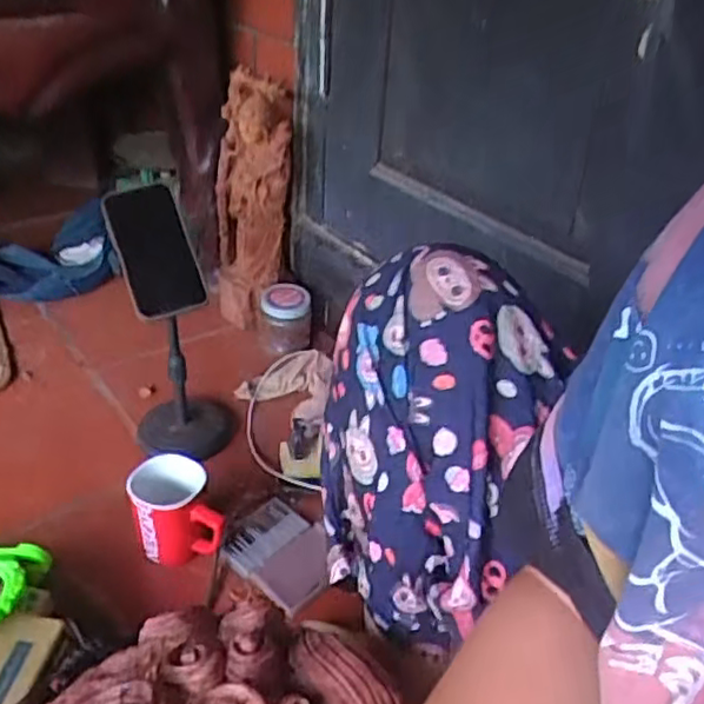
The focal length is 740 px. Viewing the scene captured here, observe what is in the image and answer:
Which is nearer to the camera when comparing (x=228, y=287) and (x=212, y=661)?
(x=212, y=661)

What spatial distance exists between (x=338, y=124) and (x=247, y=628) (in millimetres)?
684

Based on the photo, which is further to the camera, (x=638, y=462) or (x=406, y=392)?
(x=406, y=392)

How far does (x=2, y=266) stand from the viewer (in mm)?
1113

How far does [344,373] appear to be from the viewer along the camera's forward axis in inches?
19.66

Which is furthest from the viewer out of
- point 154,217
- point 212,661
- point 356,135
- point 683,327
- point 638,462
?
point 356,135

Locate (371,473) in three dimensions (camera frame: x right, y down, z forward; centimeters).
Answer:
(1.3, 7.9, 48.2)

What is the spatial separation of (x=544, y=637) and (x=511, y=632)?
1.7cm

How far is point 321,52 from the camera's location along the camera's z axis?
34.76 inches

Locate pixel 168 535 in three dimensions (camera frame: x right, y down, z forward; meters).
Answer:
(-0.184, 0.184, 0.744)

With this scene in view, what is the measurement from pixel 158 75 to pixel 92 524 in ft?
1.865

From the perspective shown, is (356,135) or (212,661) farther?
(356,135)

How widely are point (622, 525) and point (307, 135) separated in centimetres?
81.4

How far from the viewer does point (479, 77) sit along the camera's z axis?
85.9 centimetres

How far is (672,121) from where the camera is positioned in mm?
634

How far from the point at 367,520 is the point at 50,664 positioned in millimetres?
313

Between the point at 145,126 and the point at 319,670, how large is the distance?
0.916 meters

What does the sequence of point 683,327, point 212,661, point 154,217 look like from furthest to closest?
1. point 154,217
2. point 212,661
3. point 683,327

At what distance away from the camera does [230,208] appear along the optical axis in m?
1.017

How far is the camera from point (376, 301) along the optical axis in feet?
1.553

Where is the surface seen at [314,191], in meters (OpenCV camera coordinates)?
(-0.052, -0.224, 1.029)

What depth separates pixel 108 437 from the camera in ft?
3.018

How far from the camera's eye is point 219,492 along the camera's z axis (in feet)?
2.710
